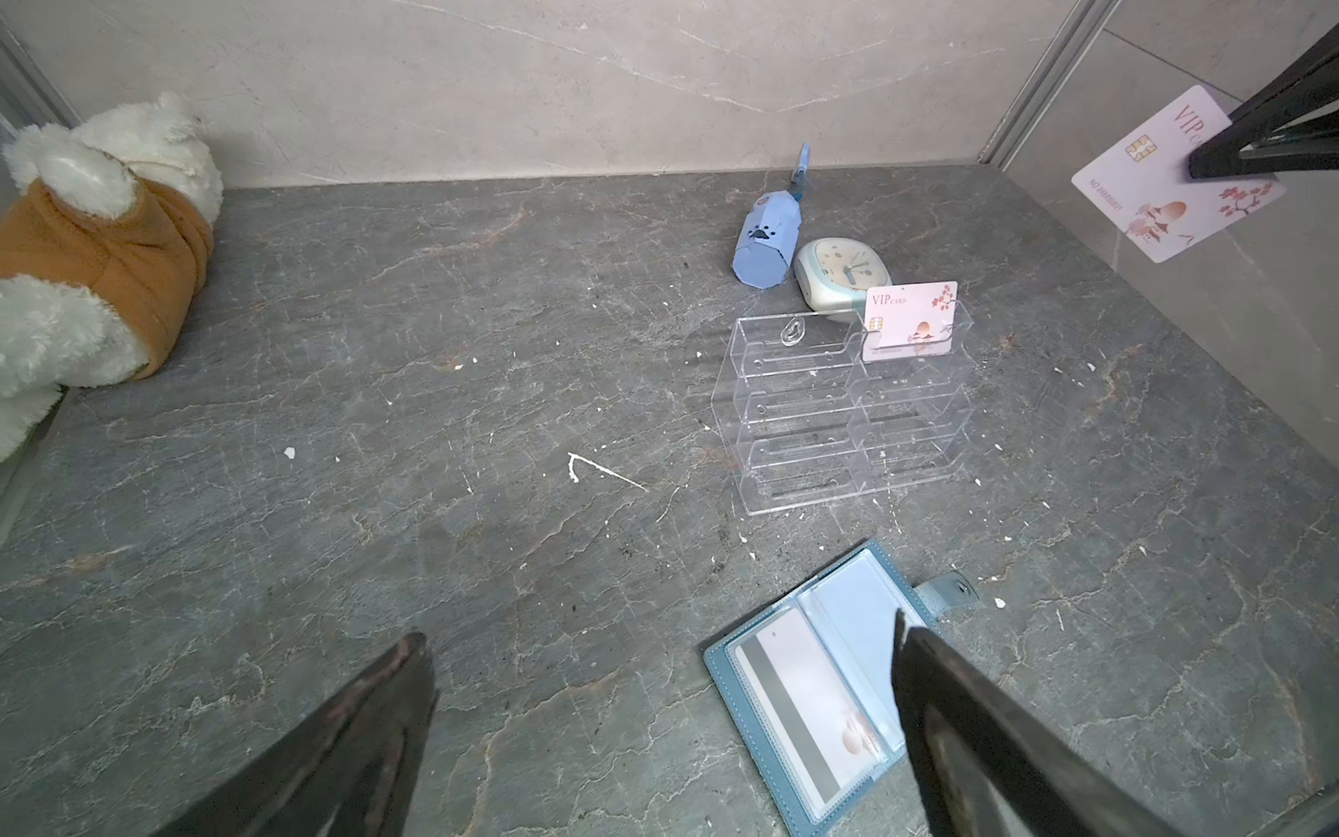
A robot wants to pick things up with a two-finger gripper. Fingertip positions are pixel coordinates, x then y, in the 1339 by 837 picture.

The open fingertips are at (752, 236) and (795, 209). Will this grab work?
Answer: No

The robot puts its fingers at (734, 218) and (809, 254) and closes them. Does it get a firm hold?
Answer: Yes

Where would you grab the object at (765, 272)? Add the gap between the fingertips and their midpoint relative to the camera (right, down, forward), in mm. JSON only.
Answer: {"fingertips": [[734, 229], [801, 252]], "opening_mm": 77, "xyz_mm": [107, -158, 506]}

